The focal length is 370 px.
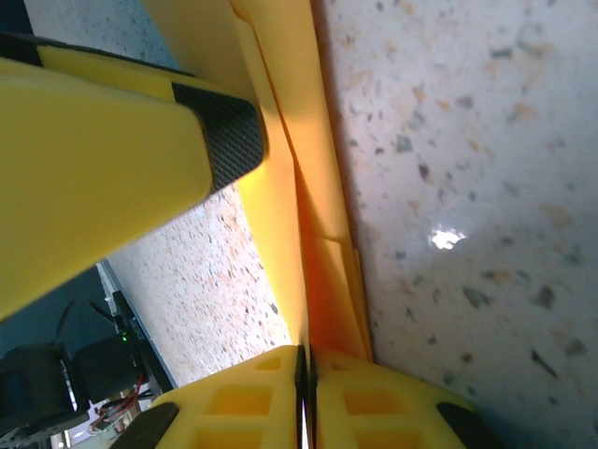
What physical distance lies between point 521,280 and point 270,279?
0.064m

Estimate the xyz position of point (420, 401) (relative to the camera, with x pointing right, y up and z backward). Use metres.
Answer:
(0.021, -0.030, -0.062)

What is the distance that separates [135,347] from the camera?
0.406 meters

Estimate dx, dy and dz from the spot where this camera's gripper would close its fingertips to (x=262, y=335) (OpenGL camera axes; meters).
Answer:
(-0.015, -0.004, -0.038)

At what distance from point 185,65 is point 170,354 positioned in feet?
0.845

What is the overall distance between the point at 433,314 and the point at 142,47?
0.151 m

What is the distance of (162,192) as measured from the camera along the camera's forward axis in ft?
0.187

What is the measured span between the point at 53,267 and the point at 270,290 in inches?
2.78

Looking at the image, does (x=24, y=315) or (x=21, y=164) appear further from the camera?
(x=24, y=315)

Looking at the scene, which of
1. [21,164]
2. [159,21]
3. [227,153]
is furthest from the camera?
[159,21]

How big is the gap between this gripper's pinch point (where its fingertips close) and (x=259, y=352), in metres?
0.049

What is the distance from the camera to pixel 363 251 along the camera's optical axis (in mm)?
75

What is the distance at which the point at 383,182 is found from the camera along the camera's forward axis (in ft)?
0.215

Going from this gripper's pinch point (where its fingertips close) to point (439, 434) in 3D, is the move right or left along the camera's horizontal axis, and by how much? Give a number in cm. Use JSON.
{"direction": "right", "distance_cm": 1.9}

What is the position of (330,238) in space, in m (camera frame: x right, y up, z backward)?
(0.006, -0.002, -0.075)

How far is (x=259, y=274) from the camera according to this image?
4.65 inches

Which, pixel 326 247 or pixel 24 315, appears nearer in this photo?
pixel 326 247

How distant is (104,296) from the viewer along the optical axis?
68.2 centimetres

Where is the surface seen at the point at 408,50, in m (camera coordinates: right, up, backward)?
(0.016, 0.027, -0.054)

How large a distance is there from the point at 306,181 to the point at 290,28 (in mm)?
28

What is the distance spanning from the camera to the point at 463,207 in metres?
0.054

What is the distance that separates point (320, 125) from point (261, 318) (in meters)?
0.080

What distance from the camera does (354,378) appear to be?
0.071 m

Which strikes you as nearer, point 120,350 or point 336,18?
point 336,18

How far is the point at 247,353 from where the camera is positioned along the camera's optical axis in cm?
14.9

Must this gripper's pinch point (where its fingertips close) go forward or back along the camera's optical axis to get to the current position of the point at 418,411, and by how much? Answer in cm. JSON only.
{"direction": "back", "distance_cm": 3.3}

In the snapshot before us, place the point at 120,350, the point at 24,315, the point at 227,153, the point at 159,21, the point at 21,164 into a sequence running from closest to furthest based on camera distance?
the point at 21,164 < the point at 227,153 < the point at 159,21 < the point at 120,350 < the point at 24,315
